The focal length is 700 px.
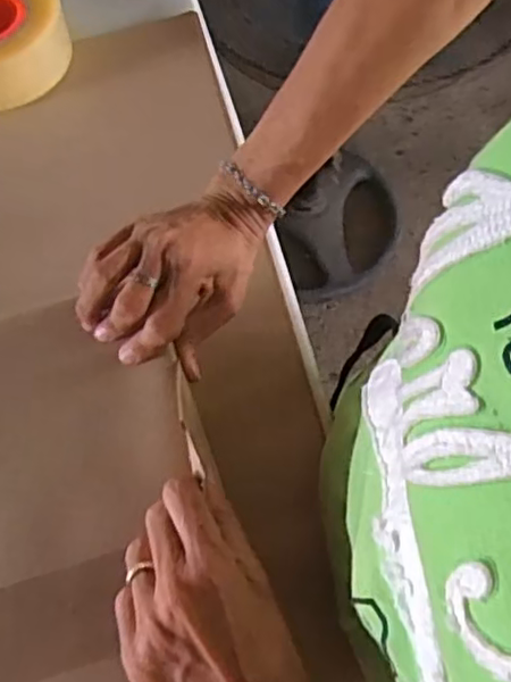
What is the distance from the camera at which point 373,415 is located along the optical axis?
0.340m

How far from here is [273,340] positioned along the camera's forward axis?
49.8 centimetres

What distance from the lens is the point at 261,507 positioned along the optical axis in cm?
43.3

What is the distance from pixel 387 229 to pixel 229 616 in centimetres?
131.7

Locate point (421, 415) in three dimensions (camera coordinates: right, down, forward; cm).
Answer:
(5.5, 2.4, 24.0)

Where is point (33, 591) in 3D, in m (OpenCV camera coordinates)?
(-0.115, 0.129, 0.370)

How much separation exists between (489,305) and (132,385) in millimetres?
255

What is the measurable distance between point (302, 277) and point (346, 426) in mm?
1125

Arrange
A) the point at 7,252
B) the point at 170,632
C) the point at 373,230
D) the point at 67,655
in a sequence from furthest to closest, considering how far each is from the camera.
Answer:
the point at 373,230
the point at 7,252
the point at 67,655
the point at 170,632

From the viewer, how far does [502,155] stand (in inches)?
8.17

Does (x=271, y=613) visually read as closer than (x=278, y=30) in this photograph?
Yes

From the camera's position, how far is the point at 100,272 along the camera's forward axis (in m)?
0.399

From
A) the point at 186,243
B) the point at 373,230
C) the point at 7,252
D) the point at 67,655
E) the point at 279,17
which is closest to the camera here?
the point at 67,655

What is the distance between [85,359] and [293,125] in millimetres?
190

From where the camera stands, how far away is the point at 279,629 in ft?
1.104

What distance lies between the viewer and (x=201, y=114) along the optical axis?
59.8 centimetres

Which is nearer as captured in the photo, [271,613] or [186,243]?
[271,613]

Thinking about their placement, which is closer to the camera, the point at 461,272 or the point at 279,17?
the point at 461,272

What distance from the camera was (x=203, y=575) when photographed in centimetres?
32.0

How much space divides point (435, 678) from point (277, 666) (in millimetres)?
109

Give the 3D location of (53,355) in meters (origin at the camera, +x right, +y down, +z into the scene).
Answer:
(-0.124, 0.008, 0.428)

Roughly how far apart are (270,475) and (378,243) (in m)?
1.171

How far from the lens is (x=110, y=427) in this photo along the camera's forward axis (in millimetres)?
411
